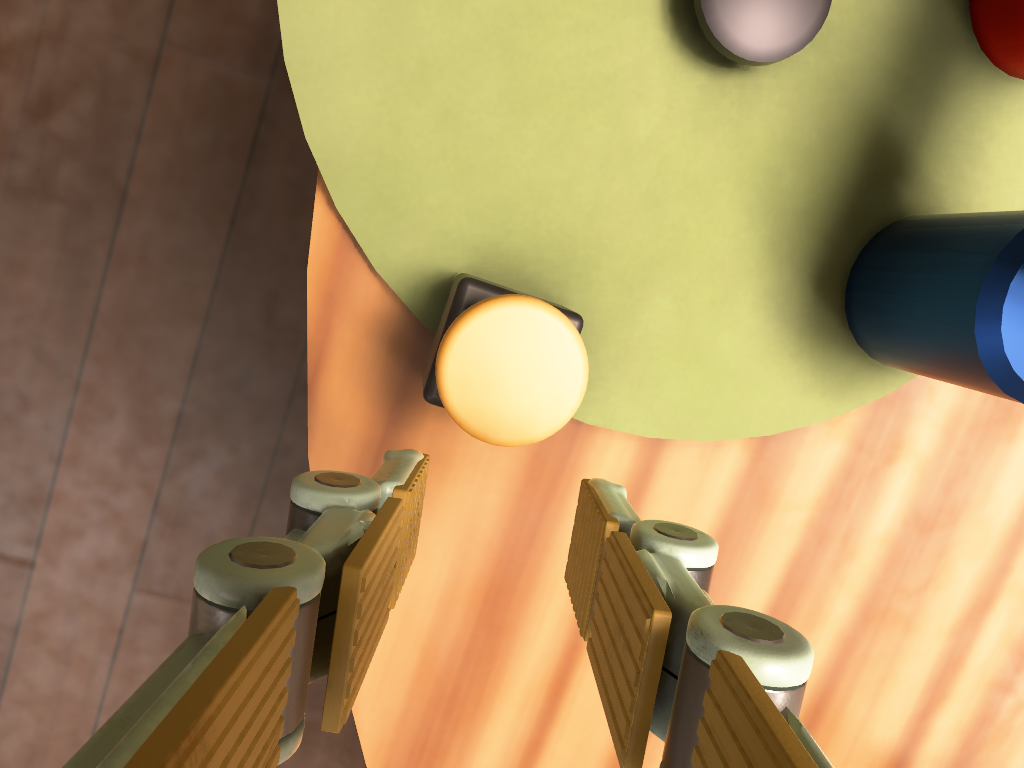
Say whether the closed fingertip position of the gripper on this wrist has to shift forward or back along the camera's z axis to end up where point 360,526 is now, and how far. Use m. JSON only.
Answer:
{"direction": "back", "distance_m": 0.048}

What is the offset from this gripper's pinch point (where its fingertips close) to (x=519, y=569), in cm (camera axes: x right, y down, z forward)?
(0.7, 4.2, 13.4)

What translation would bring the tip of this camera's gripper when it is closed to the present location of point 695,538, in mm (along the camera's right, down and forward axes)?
(47, -7, -25)

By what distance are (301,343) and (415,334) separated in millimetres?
771

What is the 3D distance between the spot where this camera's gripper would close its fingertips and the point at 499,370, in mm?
64

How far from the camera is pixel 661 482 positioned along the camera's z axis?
329mm

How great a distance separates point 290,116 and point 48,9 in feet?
1.030

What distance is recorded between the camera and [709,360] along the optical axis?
0.311 meters

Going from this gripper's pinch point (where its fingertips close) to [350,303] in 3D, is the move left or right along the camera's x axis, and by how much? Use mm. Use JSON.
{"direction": "left", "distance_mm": 63}

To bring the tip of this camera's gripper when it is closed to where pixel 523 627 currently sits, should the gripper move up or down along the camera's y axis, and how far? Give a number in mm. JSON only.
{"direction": "down", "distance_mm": 70}

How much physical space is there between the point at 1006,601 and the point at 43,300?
1.098 m

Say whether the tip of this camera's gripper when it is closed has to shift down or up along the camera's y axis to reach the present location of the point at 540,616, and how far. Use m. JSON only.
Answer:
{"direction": "down", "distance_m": 0.065}

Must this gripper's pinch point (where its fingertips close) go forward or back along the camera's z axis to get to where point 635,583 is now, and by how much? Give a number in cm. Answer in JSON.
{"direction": "back", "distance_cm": 5.4}

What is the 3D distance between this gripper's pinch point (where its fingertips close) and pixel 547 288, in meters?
0.132

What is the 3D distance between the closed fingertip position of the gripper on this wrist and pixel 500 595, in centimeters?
14.6

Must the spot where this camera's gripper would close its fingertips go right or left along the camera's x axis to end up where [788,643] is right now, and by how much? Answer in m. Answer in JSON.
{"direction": "right", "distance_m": 0.050}

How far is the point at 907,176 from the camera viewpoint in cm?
30.5

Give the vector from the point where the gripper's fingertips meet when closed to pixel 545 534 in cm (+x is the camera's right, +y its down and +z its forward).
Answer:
(1.9, 2.5, 13.2)

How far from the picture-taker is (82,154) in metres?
0.943

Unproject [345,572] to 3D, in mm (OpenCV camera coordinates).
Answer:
(-29, 33, 126)
